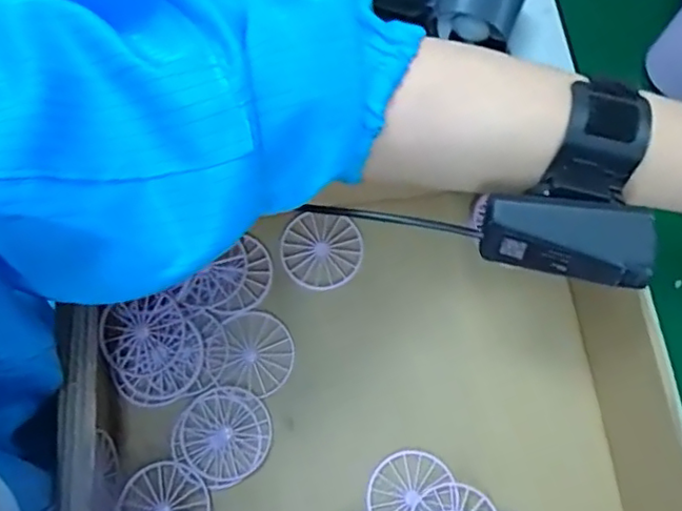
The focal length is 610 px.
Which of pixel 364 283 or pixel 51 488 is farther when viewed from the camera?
pixel 364 283

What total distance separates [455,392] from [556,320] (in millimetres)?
76

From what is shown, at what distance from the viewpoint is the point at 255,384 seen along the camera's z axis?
13.91 inches

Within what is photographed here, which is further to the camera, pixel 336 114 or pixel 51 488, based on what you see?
pixel 51 488

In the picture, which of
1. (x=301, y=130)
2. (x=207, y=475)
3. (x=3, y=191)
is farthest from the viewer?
(x=207, y=475)

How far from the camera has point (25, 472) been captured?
26.8cm

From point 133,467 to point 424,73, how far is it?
0.859ft

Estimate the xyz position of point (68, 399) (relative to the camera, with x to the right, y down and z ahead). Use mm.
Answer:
(-132, 70, 296)

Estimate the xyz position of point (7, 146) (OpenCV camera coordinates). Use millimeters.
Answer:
(-100, -33, 184)

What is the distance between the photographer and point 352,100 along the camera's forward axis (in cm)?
24.1

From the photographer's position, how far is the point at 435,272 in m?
0.37

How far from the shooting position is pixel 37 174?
188 mm

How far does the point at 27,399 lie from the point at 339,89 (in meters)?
0.20

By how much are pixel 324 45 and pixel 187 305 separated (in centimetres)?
18.3

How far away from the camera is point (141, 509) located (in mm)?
333

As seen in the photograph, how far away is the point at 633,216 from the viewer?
0.838 ft

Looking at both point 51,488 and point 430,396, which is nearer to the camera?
point 51,488

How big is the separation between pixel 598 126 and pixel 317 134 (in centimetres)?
12.0

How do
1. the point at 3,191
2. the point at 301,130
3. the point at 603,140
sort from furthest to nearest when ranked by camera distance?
1. the point at 603,140
2. the point at 301,130
3. the point at 3,191

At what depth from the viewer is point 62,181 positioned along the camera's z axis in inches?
7.67

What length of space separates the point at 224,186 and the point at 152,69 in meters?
0.04

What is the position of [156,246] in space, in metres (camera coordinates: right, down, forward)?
(-0.065, -0.003, 0.215)

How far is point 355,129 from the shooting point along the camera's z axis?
248 mm
